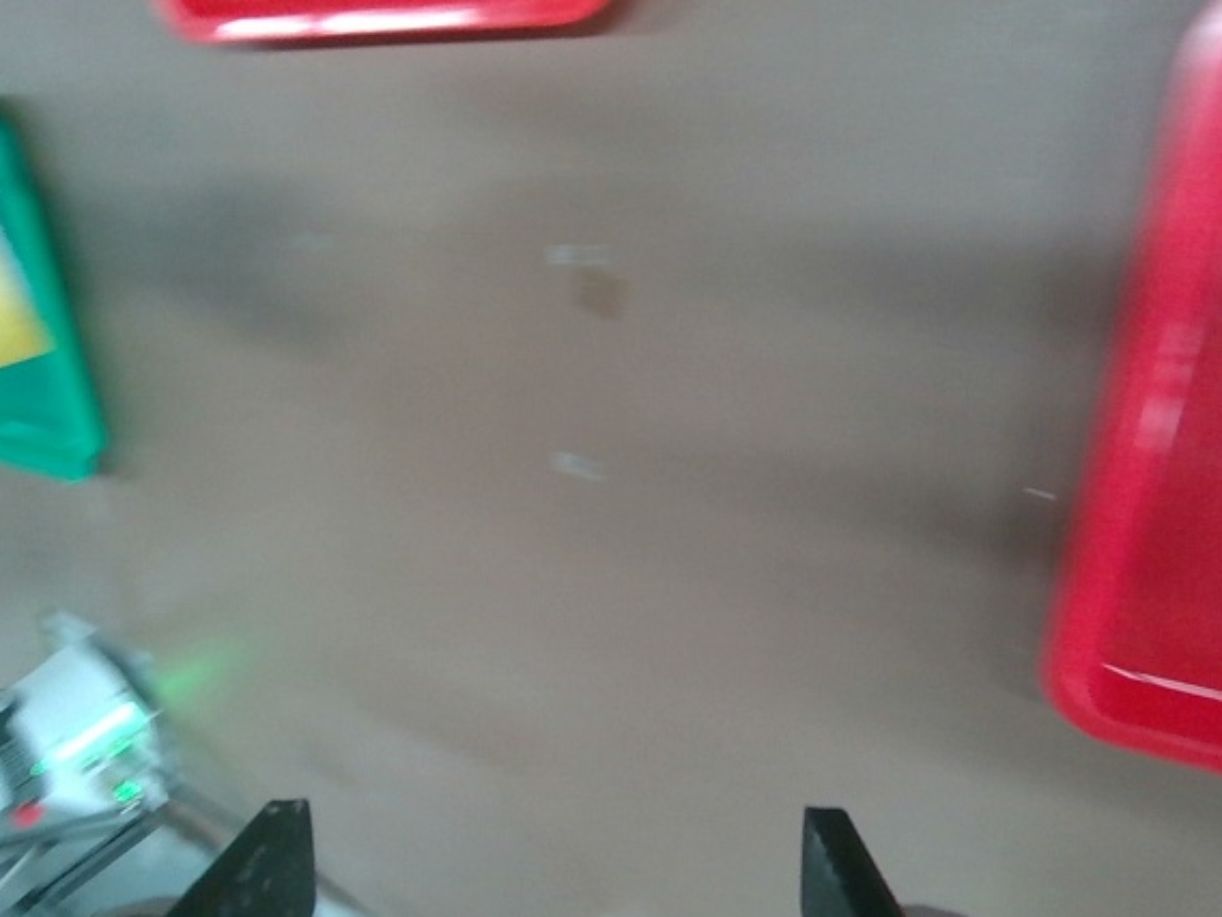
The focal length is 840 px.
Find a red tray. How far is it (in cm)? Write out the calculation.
Position in the image: (1177, 644)
Edge pixels: (1175, 93), (1175, 756)
Span in pixels = 756 - 93 = 663 px
Real span ~ 29.3 cm
Distance = focal length * real span / span in pixels = 840 * 29.3 / 663 = 37.1 cm
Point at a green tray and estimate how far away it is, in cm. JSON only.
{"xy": [24, 414], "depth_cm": 85.0}
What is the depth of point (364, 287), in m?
0.56
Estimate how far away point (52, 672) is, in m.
0.94
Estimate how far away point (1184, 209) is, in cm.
31.3
